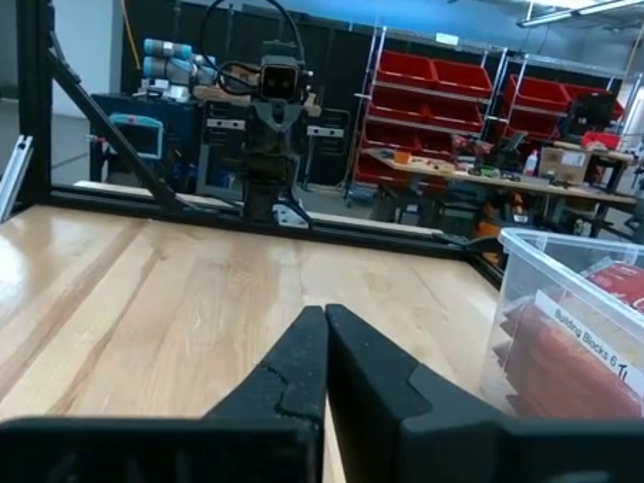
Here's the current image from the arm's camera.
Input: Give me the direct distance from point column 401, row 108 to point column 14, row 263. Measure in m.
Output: About 3.64 metres, straight-line.
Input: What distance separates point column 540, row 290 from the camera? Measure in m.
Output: Depth: 0.36 metres.
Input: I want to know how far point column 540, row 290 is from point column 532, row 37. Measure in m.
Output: The distance is about 5.13 metres.
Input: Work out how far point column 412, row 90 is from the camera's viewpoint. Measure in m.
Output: It's 3.77 metres away.
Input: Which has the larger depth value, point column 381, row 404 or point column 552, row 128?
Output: Point column 552, row 128.
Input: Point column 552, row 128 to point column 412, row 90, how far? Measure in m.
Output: About 1.14 metres, straight-line.
